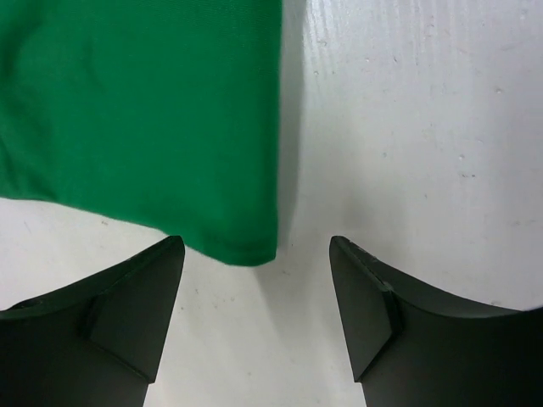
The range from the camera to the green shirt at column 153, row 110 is 16.1 cm.
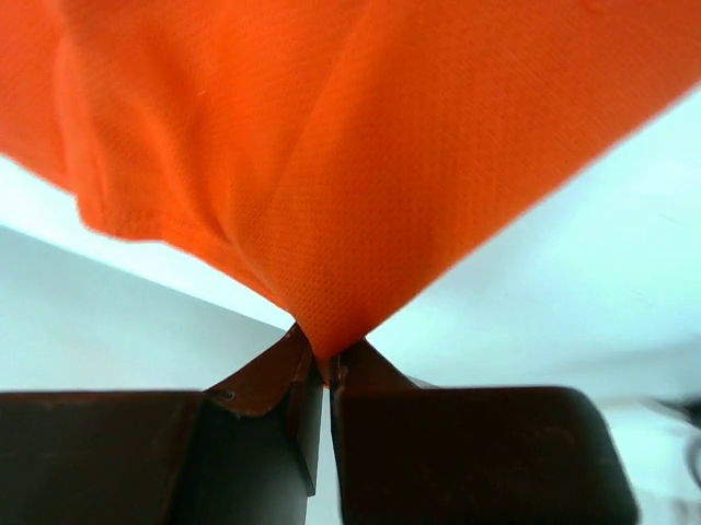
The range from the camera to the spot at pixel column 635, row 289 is 15.9 cm.
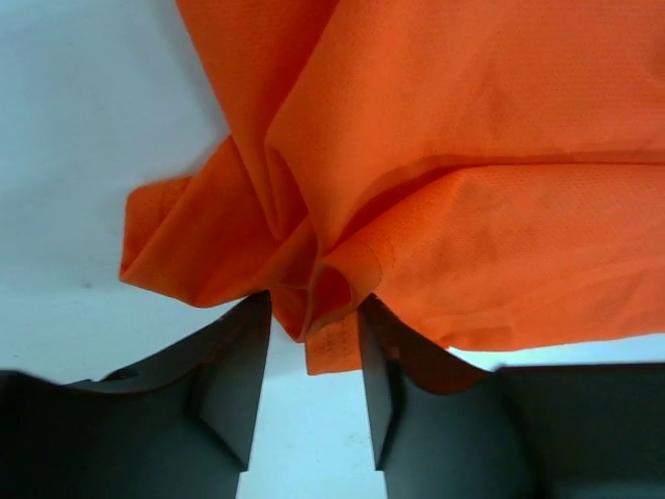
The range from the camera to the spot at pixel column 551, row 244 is 14.9 cm.
